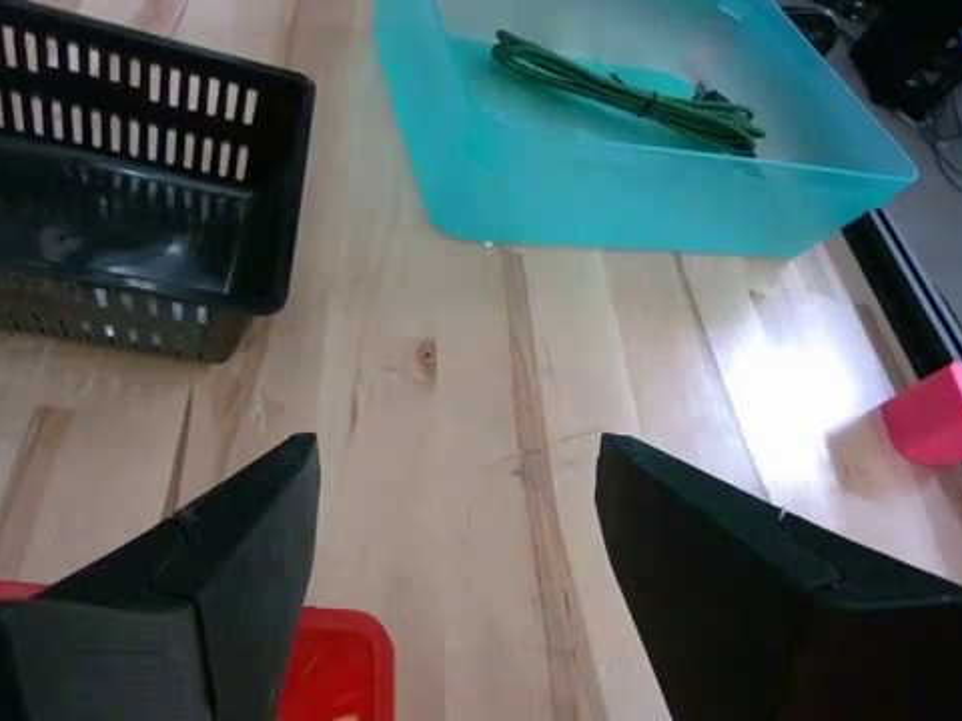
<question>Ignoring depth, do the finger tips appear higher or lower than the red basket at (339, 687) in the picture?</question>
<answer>Higher</answer>
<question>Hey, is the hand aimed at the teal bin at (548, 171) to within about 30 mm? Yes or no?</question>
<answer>No</answer>
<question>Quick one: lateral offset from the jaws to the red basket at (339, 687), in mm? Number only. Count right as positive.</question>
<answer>-26</answer>
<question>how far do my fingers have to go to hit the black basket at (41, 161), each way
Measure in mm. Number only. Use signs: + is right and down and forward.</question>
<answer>-152, -39, +164</answer>
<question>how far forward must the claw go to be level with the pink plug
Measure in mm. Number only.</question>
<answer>165</answer>
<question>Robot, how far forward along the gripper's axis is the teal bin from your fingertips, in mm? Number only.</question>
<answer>178</answer>
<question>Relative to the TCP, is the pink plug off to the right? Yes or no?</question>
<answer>Yes</answer>
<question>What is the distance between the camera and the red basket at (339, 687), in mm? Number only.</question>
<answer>146</answer>
